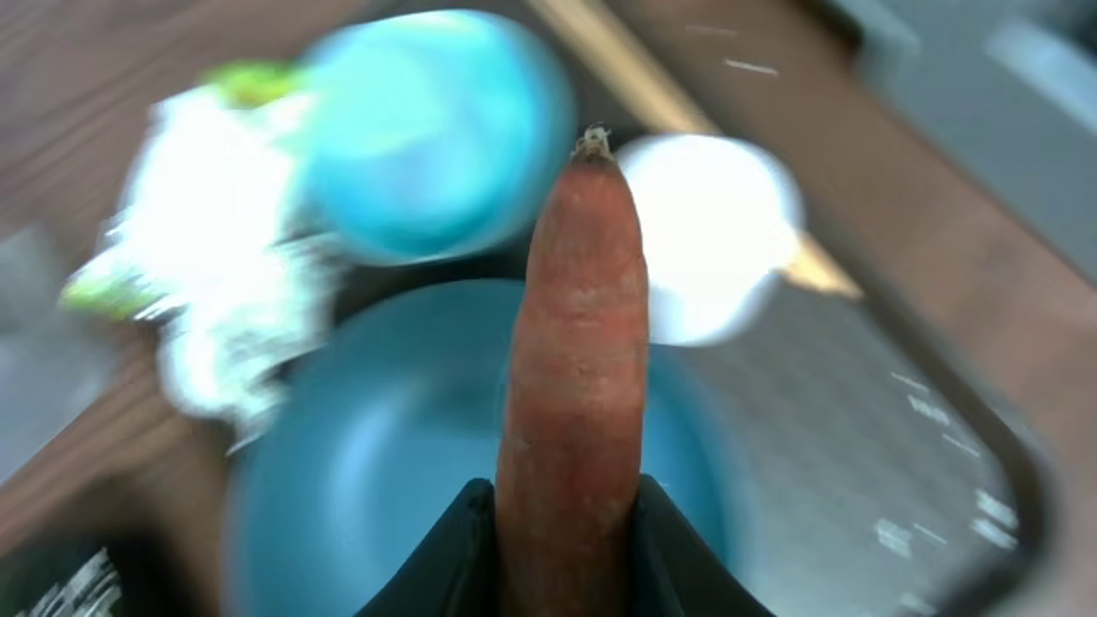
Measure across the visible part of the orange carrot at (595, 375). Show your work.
Physical span ~ 1.9 cm
Edges: (511, 369), (646, 380)
Span in pixels = sqrt((646 - 511)**2 + (380 - 369)**2) = 135 px
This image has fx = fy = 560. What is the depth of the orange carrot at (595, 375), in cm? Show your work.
Depth = focal length * physical span / span in pixels = 560 * 1.9 / 135 = 7.9 cm
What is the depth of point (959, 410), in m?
0.235
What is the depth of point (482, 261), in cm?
27.6
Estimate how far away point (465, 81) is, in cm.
23.6
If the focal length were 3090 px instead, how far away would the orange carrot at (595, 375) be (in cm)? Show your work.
Depth = focal length * physical span / span in pixels = 3090 * 1.9 / 135 = 43.5 cm
